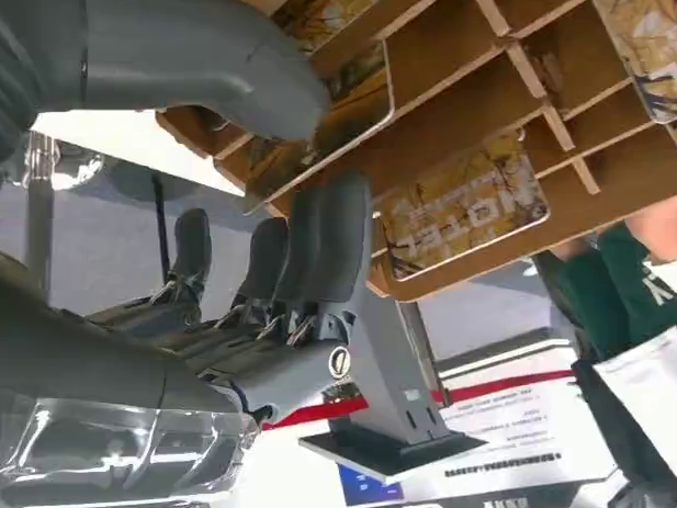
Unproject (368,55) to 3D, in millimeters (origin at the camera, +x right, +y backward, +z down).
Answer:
(8, -132, -55)

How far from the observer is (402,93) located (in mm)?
152

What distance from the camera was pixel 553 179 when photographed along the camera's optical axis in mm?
196

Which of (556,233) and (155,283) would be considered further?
(155,283)

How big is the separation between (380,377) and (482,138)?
1.120 metres

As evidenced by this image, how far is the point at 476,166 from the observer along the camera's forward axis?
161 millimetres

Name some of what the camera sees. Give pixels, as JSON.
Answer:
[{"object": "card", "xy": [339, 100]}]

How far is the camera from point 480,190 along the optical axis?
6.21 inches

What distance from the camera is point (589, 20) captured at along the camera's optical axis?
0.512ft

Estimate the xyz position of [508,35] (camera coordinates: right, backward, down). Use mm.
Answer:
(49, -139, -63)

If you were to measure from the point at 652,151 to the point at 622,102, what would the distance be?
2.8 cm

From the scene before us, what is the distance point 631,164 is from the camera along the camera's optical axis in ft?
0.593

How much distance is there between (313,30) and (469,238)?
82 millimetres

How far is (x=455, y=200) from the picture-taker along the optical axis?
6.38 inches

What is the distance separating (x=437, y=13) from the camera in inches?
6.04

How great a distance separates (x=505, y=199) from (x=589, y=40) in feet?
0.193

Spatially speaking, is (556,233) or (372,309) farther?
(372,309)

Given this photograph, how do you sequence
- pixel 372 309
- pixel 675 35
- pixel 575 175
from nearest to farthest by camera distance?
pixel 675 35 → pixel 575 175 → pixel 372 309
